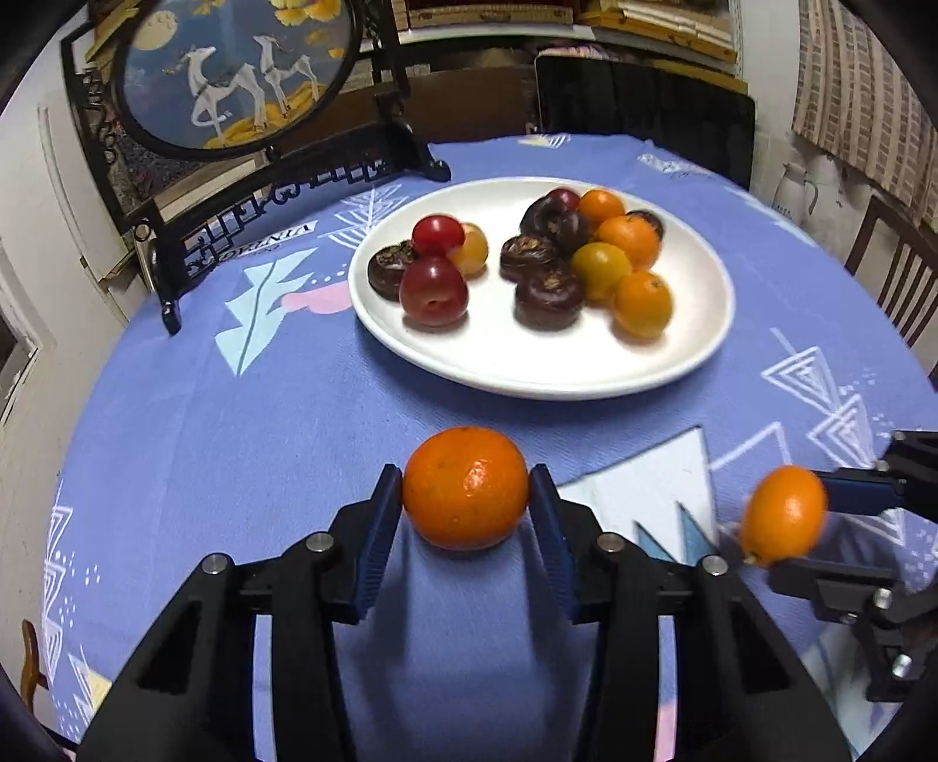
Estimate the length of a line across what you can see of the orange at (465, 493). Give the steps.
True span ≈ 4.2 cm
Edge pixels: (465, 427), (465, 550)
Span in the image = 550 − 427 = 123 px
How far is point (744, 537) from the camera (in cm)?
9.1
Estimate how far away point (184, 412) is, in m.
0.205
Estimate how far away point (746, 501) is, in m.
0.127
